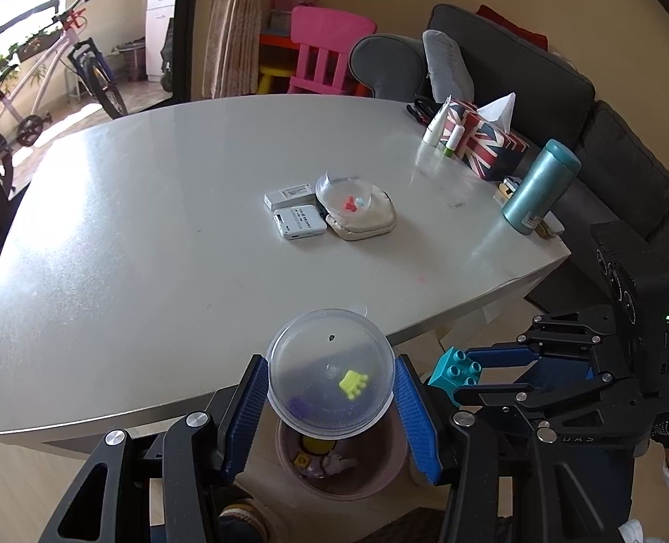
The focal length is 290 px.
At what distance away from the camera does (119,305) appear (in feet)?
0.652

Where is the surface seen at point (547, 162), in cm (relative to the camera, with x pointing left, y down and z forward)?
(-30.4, -16.2, 31.6)

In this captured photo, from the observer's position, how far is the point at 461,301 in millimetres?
282

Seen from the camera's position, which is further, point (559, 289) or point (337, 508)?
point (559, 289)

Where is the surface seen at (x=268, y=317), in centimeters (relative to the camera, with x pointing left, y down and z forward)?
(5.2, 3.7, 22.6)

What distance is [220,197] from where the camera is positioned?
299 millimetres

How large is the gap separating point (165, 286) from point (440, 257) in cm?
28.3

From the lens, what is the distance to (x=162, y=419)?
172mm

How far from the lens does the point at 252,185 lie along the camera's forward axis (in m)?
0.322

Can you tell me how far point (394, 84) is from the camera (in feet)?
2.316

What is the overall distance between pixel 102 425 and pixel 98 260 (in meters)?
0.157

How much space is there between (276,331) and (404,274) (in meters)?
0.139

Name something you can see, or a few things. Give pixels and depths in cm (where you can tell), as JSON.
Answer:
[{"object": "flag-patterned tissue box", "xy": [484, 139], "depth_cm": 44.5}, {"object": "teal flask", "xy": [541, 186], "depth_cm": 33.7}, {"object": "pink waste bin", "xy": [391, 468], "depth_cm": 38.0}, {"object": "clear plastic cup", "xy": [330, 378]}, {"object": "grey table", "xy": [147, 236], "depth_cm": 24.7}, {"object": "brick", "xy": [458, 376], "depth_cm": 18.1}]

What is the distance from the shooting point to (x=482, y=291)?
298mm

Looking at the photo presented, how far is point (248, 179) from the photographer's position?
0.328 meters

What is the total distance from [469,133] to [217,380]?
0.559 m

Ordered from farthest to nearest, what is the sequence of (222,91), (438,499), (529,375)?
(222,91), (438,499), (529,375)

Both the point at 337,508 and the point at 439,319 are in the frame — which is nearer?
the point at 439,319
